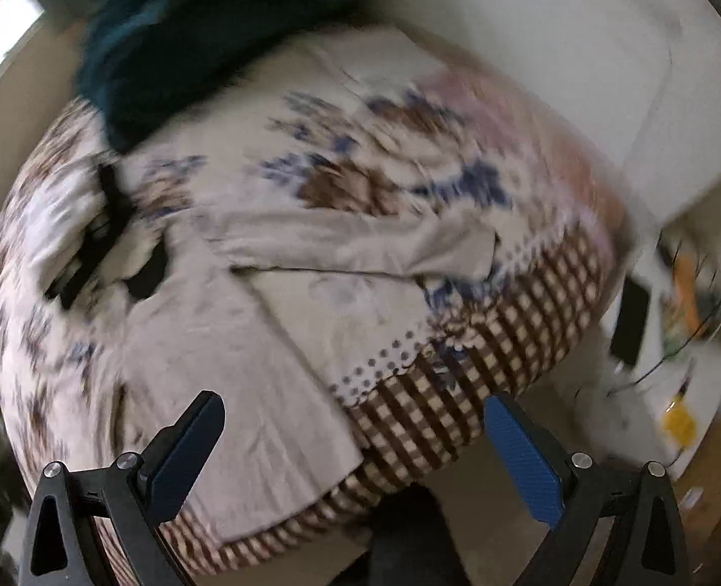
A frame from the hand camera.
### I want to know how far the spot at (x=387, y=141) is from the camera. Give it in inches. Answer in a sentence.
The distance from the camera to the spot at (x=387, y=141) is 20.2 inches.

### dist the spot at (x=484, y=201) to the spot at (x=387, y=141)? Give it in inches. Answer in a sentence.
The straight-line distance between the spot at (x=484, y=201) and the spot at (x=387, y=141) is 8.0 inches.

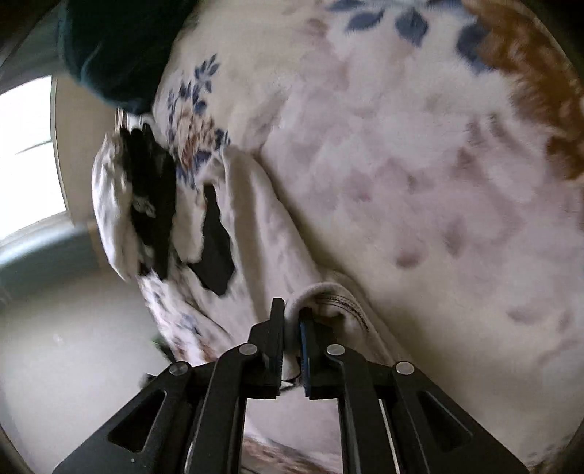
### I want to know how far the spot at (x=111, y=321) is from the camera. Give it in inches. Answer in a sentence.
The distance from the camera to the spot at (x=111, y=321) is 67.0 inches.

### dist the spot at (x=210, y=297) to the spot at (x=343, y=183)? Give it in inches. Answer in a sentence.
The straight-line distance between the spot at (x=210, y=297) and the spot at (x=343, y=183) is 11.2 inches.

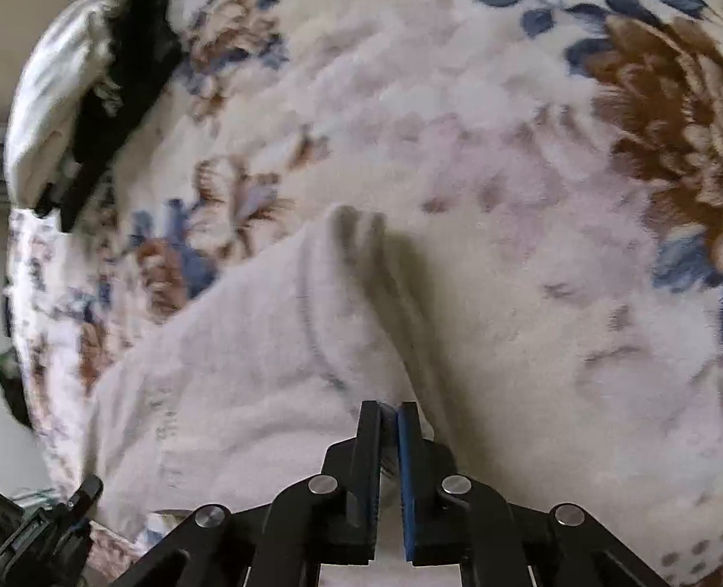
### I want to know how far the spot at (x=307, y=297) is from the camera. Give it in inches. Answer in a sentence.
The distance from the camera to the spot at (x=307, y=297) is 6.4 inches.

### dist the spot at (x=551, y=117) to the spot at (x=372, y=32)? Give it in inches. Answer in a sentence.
The straight-line distance between the spot at (x=551, y=117) and the spot at (x=372, y=32) is 5.5 inches.

